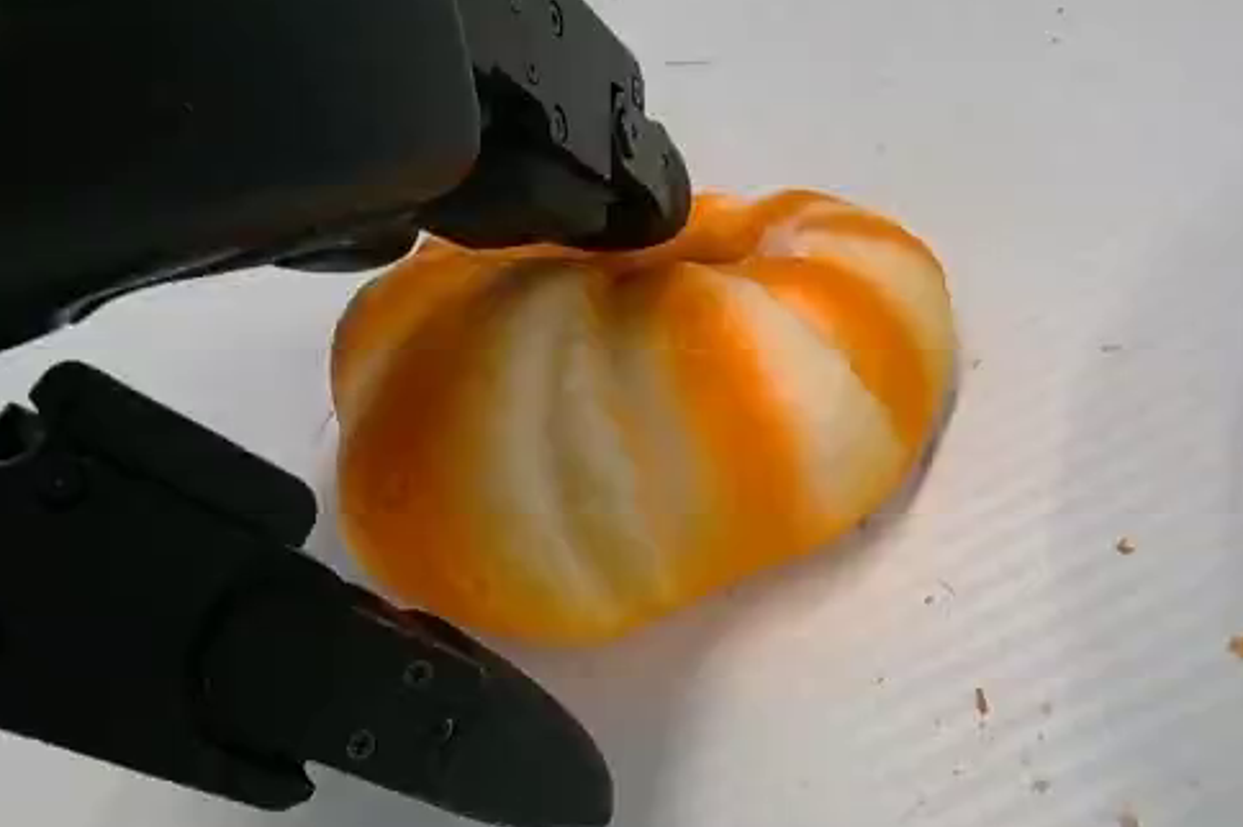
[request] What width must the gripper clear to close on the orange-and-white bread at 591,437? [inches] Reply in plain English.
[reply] A gripper closing on the orange-and-white bread at 591,437 needs an opening of about 2 inches.
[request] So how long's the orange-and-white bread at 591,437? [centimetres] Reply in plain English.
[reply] The estimated length of the orange-and-white bread at 591,437 is 10 centimetres.
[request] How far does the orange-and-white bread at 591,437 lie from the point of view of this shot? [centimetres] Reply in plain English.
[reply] The range from the camera to the orange-and-white bread at 591,437 is 15 centimetres.
